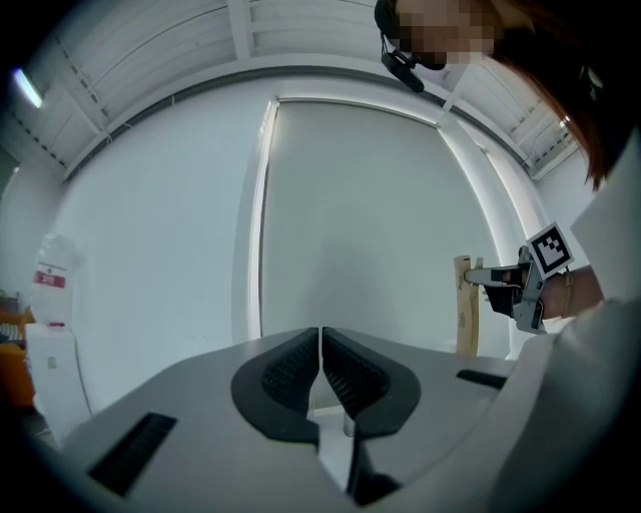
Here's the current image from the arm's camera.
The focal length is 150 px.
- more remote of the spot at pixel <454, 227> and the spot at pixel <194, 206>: the spot at pixel <454, 227>
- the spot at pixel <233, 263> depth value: 37 centimeters
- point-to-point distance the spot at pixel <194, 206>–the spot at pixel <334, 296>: 58 centimeters
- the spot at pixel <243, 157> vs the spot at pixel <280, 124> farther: the spot at pixel <280, 124>
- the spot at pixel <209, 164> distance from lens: 46 centimeters
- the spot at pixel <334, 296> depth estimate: 53 centimeters
